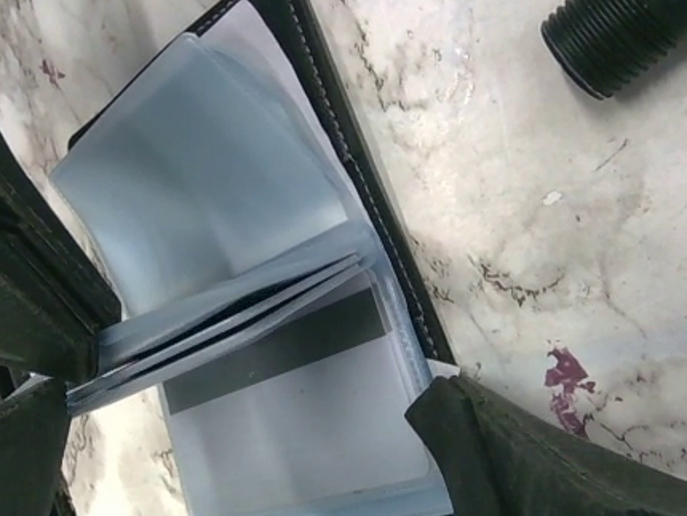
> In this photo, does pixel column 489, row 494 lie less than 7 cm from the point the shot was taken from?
No
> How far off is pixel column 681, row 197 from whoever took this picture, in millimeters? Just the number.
132
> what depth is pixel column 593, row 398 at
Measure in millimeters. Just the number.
143
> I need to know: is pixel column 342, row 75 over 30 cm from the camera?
No
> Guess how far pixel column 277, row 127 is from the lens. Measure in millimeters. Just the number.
163
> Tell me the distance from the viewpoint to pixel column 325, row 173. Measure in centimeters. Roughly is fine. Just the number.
17
